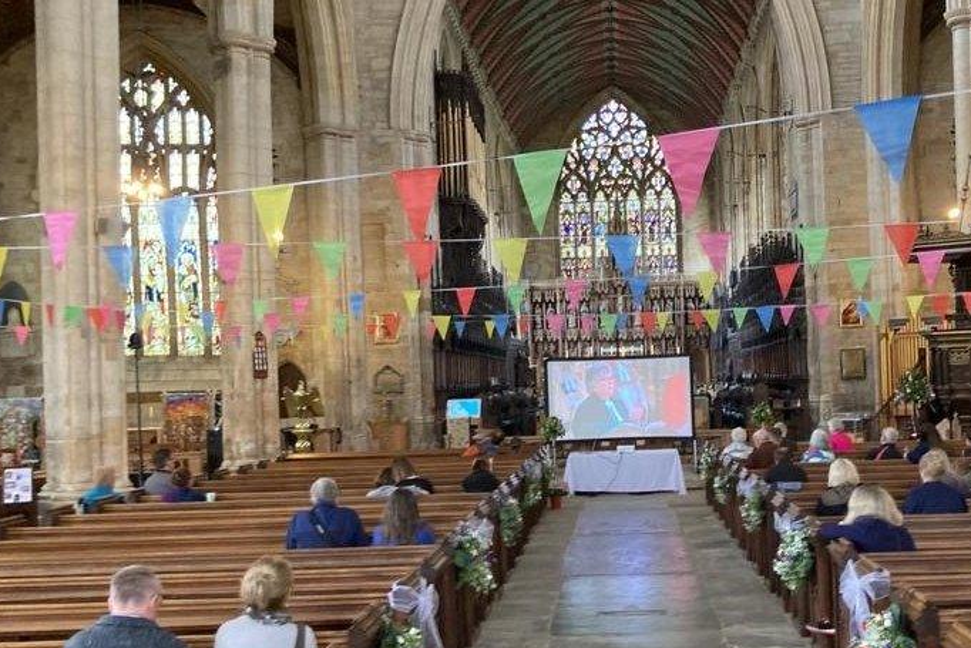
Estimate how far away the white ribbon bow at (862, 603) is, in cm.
572.7
